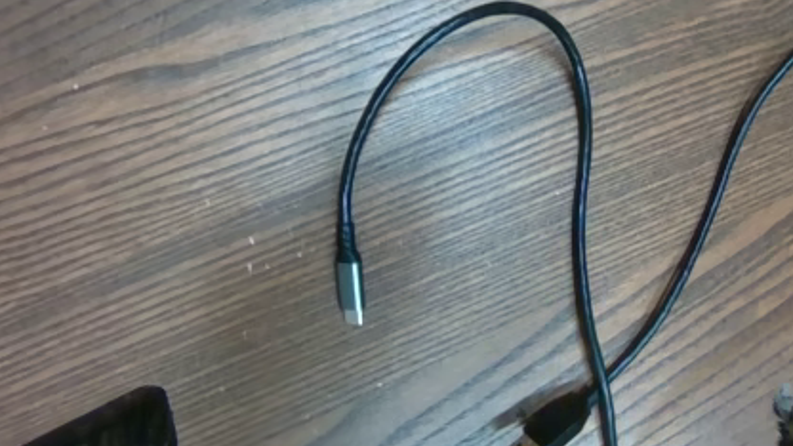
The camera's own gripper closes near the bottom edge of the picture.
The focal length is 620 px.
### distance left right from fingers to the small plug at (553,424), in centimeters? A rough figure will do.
About 3 cm to the right, I think.

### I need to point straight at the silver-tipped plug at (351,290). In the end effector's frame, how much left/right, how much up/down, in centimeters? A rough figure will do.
It's 5 cm to the left and 7 cm down.

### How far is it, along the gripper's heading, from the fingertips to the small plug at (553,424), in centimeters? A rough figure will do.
Around 13 cm to go.

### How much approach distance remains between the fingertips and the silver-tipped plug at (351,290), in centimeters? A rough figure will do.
Something like 14 cm.

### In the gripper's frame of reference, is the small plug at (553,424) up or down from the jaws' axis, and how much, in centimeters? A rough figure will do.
The up/down offset of the small plug at (553,424) from the tool axis, in the gripper frame, is 13 cm down.

